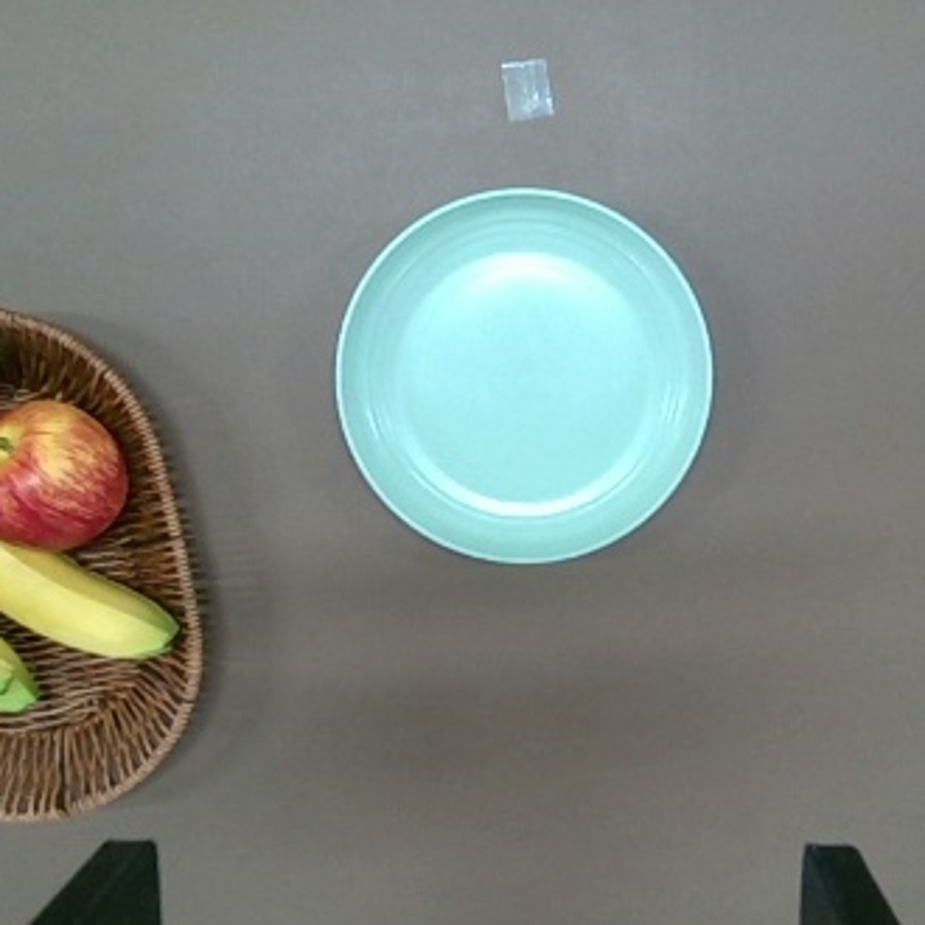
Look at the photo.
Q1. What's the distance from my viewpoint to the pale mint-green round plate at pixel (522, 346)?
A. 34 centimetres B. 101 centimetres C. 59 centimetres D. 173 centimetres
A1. C

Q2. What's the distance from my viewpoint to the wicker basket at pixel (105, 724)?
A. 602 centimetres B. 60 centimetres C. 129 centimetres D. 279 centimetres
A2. B

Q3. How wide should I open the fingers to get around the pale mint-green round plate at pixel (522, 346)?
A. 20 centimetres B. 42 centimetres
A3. A

